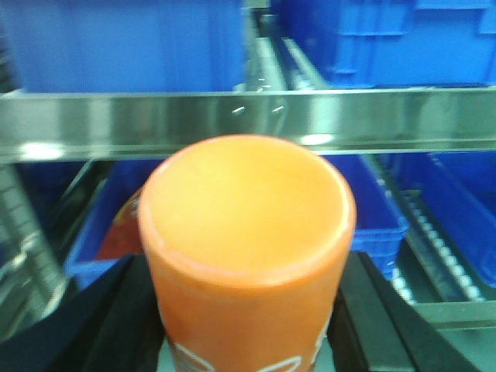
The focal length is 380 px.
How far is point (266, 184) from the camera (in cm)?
8.5
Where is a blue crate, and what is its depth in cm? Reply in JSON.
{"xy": [71, 46], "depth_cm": 50.0}
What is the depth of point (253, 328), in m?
0.074
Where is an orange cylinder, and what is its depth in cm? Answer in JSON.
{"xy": [246, 216], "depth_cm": 7.8}
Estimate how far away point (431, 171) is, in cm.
112.3
